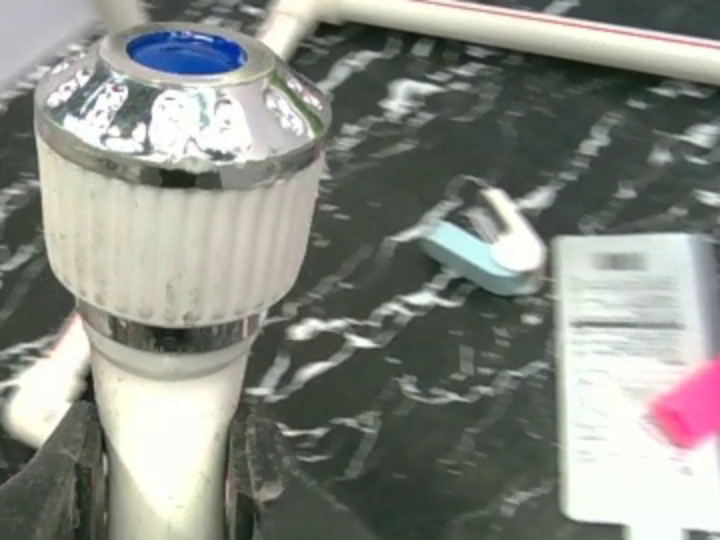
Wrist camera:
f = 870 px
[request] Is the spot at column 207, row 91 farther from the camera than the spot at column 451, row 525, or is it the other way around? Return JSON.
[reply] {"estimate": "spot at column 451, row 525"}
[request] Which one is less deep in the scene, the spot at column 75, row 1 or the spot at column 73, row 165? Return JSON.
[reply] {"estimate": "spot at column 73, row 165"}
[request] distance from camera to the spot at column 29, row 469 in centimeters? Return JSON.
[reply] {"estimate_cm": 10.5}
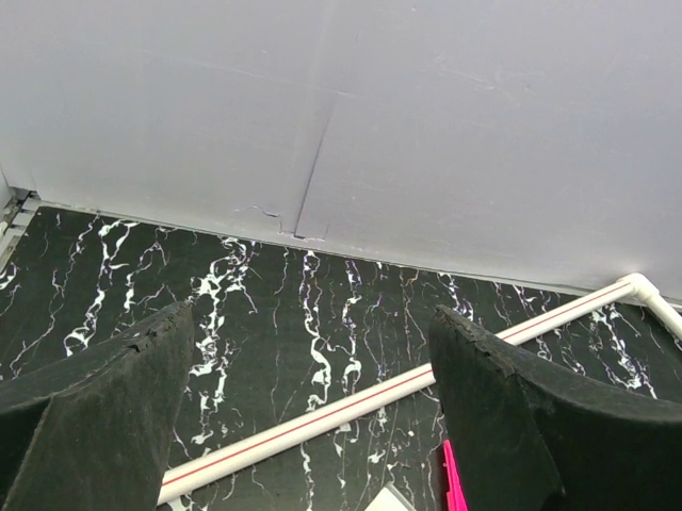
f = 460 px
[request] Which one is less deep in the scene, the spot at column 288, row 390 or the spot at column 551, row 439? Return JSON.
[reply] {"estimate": "spot at column 551, row 439"}
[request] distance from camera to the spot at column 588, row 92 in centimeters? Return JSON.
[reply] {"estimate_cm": 54.2}
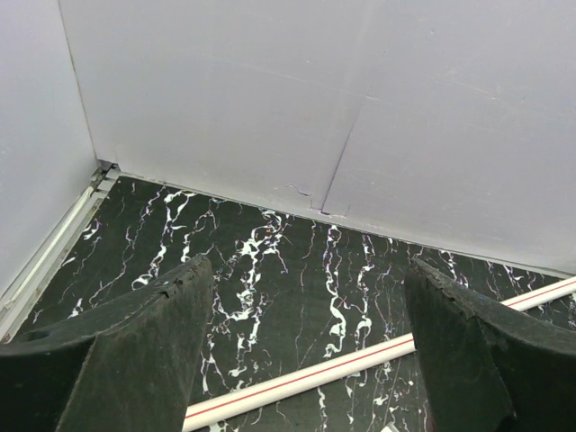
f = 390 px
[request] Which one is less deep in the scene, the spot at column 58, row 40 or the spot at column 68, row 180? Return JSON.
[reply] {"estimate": "spot at column 58, row 40"}
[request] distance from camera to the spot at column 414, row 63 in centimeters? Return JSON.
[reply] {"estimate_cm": 49.5}
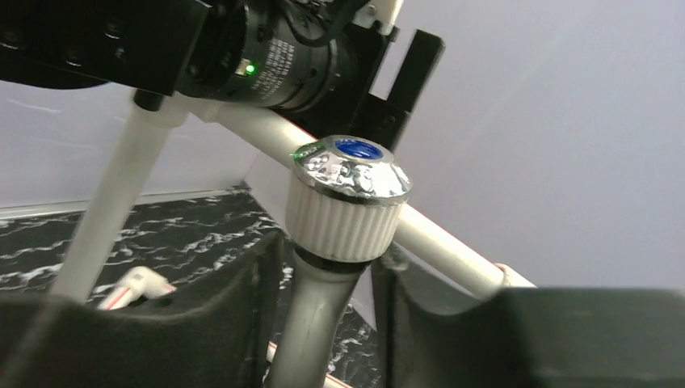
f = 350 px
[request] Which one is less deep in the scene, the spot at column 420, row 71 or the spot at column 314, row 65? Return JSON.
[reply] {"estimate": "spot at column 314, row 65"}
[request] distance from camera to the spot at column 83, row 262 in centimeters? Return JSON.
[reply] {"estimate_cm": 25.3}
